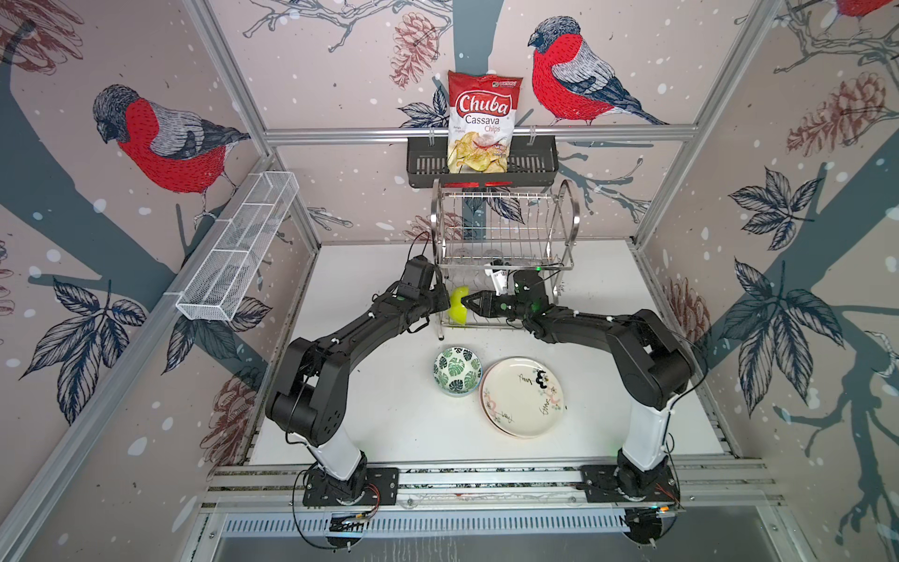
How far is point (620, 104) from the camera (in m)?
0.919
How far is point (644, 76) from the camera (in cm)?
86.2
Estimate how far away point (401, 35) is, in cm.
80.4
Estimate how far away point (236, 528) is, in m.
0.704
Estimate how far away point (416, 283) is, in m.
0.713
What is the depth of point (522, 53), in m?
0.836
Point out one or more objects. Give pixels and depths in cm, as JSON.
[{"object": "pink plate", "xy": [482, 404], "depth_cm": 82.5}, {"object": "white painted ceramic plate", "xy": [522, 397], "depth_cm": 84.5}, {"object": "red Chuba chips bag", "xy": [482, 108], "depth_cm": 84.4}, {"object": "aluminium base rail", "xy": [556, 484], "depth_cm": 75.5}, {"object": "white wire mesh shelf", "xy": [216, 291], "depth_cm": 70.8}]
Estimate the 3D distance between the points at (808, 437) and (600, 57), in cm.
93.5
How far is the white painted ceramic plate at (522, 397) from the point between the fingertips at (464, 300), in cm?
28.3
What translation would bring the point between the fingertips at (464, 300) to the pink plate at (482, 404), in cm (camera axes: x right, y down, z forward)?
4.2, 24.5, -8.8
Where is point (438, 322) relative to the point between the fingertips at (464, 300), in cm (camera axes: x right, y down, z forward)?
-7.1, 6.1, 1.6
